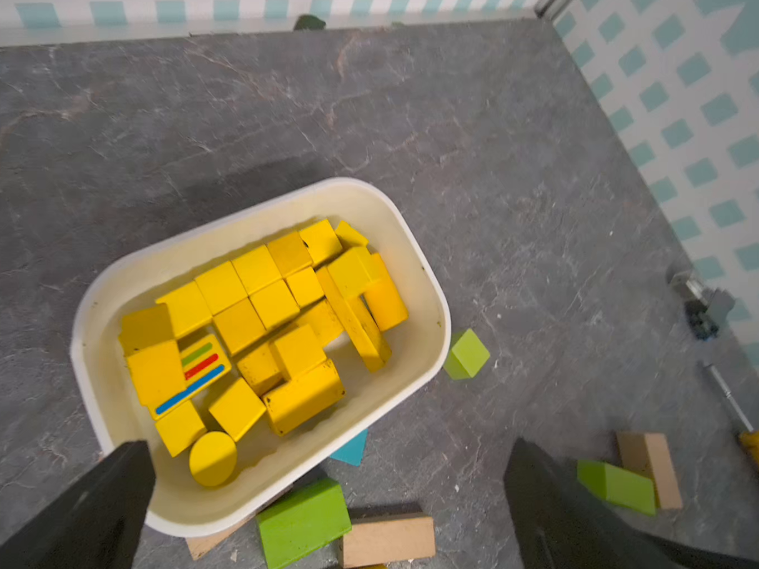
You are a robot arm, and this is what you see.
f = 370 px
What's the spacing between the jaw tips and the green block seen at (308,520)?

Approx. 19.5 cm.

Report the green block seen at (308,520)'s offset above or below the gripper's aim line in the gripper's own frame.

Down by 17.5 cm.

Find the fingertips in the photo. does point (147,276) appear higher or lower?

Higher.

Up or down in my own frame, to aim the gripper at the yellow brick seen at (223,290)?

Down.

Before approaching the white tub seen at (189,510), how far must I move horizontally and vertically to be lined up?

Left by 7.9 cm / down by 13.4 cm.

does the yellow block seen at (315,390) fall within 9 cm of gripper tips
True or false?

False.

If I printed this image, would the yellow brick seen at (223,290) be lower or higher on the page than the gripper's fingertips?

Higher.

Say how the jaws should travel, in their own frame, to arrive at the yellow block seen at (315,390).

Left by 0.7 cm / down by 12.1 cm / forward by 14.2 cm.

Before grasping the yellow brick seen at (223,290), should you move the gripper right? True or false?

False.

